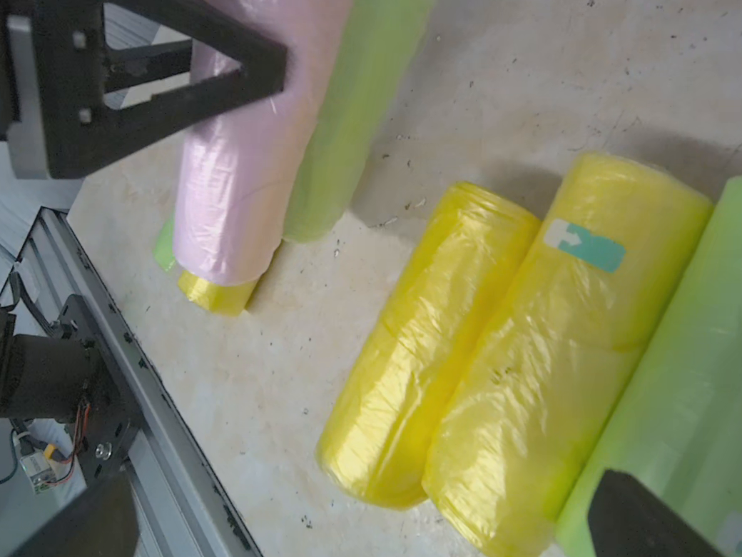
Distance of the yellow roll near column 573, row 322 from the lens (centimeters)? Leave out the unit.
16.2
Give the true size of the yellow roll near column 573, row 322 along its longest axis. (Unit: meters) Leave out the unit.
0.134
